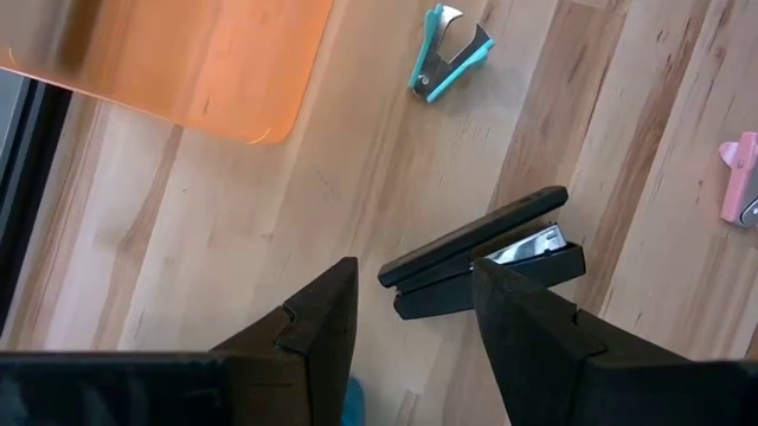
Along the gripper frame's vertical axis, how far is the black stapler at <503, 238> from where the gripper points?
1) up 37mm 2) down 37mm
2)
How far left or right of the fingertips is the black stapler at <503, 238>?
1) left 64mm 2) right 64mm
2)
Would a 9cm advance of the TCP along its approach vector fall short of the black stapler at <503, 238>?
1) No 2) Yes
2)
